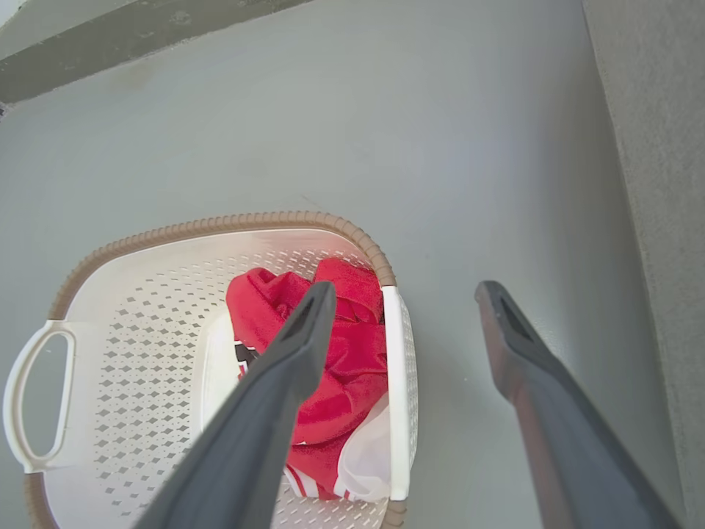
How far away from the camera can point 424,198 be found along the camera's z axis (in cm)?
36.7

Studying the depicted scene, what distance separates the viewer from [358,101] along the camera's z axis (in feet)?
1.395

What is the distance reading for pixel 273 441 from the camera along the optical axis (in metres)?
0.070

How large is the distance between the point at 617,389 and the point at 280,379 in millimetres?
306

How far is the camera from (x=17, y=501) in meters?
0.469

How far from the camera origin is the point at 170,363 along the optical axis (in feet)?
1.270

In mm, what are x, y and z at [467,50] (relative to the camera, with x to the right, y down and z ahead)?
(130, -242, 390)

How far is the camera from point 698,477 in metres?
0.139

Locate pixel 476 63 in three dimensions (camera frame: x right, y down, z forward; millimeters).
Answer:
(138, -223, 382)

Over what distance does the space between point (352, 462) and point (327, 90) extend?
1.322 feet

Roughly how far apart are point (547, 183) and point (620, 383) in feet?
0.612

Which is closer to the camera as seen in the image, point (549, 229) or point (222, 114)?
point (549, 229)

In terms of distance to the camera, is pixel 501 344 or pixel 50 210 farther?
pixel 50 210

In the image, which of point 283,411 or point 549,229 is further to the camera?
point 549,229

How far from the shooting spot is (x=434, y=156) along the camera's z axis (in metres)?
0.374

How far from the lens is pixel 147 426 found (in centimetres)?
35.8

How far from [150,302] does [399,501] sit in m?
0.290

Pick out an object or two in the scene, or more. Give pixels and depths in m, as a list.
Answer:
- basket [143,324]: 0.363 m
